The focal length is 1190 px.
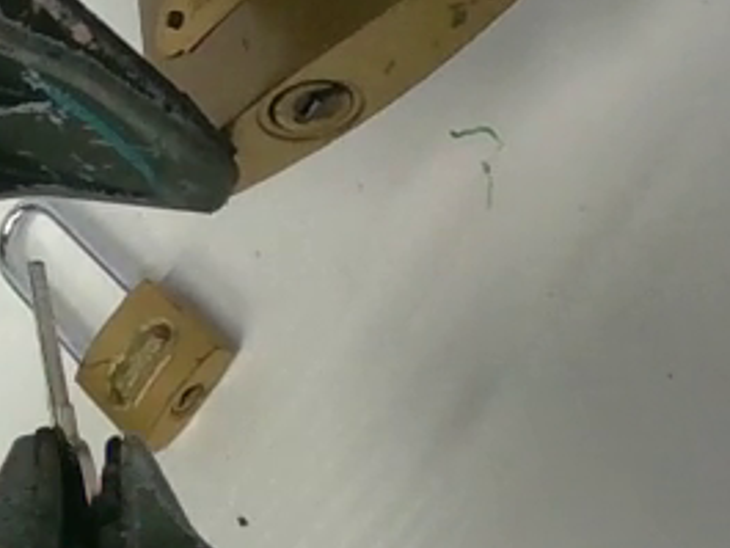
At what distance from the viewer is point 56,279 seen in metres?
0.285

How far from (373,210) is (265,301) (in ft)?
0.099

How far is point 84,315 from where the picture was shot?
27.9 centimetres

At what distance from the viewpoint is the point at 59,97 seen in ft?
0.499

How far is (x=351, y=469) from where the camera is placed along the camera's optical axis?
245 millimetres

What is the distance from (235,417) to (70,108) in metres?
0.116

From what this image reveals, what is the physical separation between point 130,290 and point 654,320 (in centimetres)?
10.8

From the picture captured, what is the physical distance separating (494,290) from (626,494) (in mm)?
45

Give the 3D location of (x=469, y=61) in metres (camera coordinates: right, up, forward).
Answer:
(0.019, 0.042, 0.251)

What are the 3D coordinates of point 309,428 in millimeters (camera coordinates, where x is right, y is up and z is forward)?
(-12, -32, 250)

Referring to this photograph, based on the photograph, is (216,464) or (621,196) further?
(216,464)

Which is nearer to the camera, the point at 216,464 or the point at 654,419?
the point at 654,419

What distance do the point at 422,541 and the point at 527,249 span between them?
2.33 inches

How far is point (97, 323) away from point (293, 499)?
66mm

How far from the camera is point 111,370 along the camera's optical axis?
0.849 ft

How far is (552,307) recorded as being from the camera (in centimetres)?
23.5

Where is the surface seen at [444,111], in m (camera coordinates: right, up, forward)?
(0.015, 0.033, 0.252)

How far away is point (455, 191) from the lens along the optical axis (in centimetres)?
24.7

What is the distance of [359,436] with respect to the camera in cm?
24.5

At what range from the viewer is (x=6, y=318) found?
0.955ft
